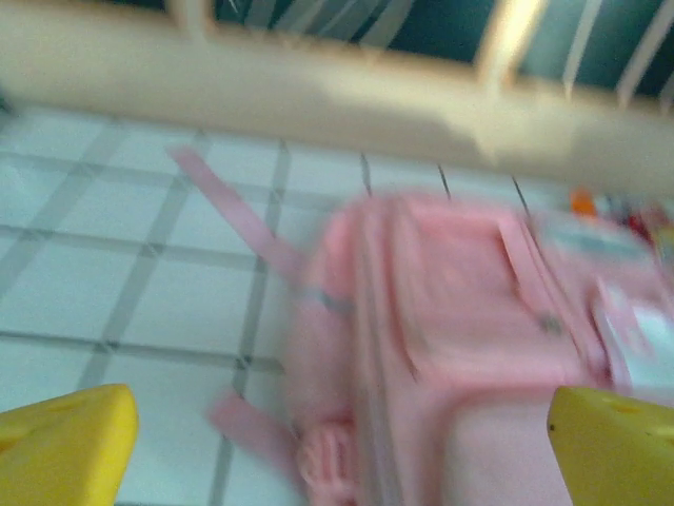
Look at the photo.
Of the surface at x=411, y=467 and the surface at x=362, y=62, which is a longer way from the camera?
the surface at x=362, y=62
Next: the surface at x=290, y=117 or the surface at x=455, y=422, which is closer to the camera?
the surface at x=455, y=422
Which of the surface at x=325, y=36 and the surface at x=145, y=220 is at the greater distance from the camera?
the surface at x=325, y=36
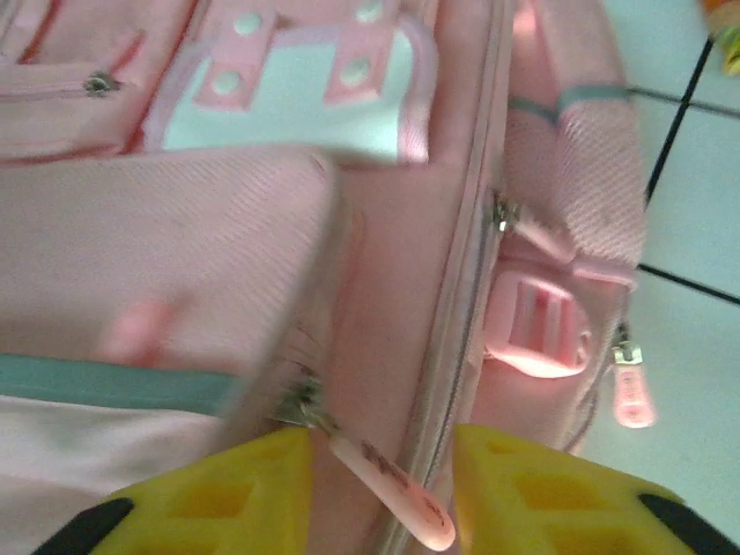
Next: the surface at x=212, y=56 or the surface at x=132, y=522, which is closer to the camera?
the surface at x=132, y=522
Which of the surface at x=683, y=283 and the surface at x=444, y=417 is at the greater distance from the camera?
the surface at x=683, y=283
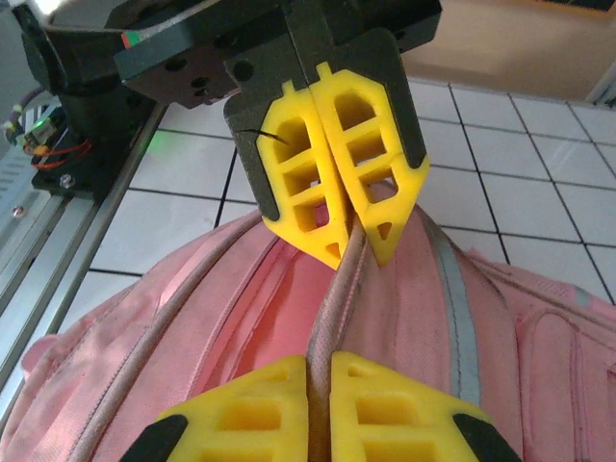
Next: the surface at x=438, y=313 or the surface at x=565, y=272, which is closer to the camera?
the surface at x=438, y=313
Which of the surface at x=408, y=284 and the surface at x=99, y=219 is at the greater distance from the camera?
the surface at x=99, y=219
